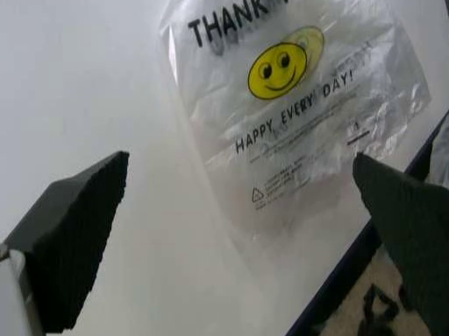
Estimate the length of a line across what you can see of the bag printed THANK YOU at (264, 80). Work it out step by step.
Real span ≈ 35.2 cm
Edges: (186, 111), (403, 28)
Span in pixels = √((403 − 186)² + (111 − 28)²) = 232 px
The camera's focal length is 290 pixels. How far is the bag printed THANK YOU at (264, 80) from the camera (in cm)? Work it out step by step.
Depth = focal length × real span ÷ span in pixels = 290 × 35.2 ÷ 232 = 44.0 cm
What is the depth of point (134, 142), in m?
0.404
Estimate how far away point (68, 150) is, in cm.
37.2
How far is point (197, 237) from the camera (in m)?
0.443
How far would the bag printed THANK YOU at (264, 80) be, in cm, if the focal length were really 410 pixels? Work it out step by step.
Depth = focal length × real span ÷ span in pixels = 410 × 35.2 ÷ 232 = 62.2 cm
